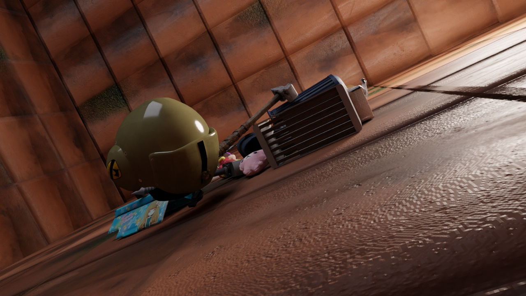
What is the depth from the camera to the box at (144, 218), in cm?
103.3
